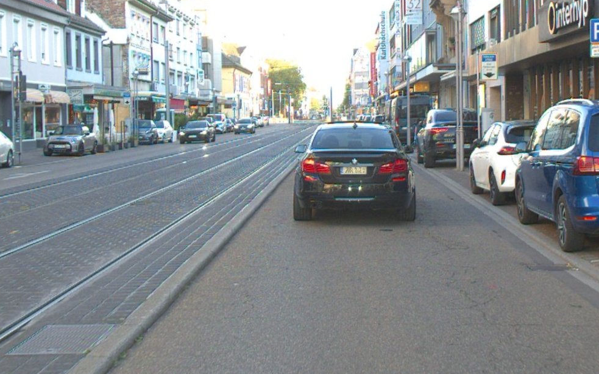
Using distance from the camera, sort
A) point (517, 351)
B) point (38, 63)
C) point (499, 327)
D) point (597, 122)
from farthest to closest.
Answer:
point (38, 63) > point (597, 122) > point (499, 327) > point (517, 351)

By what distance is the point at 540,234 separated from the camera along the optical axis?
42.9ft

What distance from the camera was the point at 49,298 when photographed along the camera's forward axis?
28.2 feet

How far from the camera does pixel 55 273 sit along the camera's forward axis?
996 centimetres

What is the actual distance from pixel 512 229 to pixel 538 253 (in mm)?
2393

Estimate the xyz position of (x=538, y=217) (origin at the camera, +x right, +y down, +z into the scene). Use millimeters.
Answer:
(3522, 428, 14366)

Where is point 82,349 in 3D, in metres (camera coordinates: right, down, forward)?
(-1.41, 1.01, 6.60)

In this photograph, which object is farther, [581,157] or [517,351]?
[581,157]

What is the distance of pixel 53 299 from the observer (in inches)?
337

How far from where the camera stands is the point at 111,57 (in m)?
76.4

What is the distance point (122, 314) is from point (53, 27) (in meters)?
51.6

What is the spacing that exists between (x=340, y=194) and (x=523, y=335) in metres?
6.80

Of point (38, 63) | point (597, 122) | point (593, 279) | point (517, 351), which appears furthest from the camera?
point (38, 63)

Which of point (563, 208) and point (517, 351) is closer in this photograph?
point (517, 351)

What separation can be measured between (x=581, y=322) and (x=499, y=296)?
49.0 inches

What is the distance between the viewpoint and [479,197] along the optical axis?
19.0m

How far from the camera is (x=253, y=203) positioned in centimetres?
1718

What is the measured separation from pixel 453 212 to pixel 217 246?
5.84 metres

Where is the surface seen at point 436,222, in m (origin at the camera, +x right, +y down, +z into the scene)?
(2.08, 0.51, 14.83)

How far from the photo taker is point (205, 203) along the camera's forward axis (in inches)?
692

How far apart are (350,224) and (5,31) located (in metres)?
38.2

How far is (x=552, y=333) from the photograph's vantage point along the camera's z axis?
23.8 ft

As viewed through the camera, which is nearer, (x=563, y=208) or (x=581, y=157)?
(x=581, y=157)
